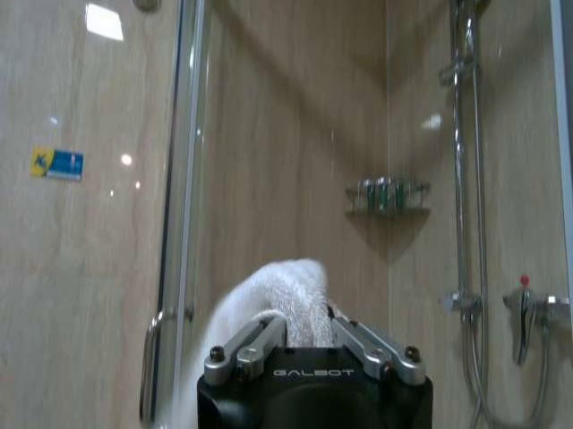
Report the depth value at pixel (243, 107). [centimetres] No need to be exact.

roughly 103 cm

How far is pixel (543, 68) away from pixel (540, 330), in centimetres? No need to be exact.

roughly 48 cm

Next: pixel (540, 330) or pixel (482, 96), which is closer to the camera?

pixel (540, 330)

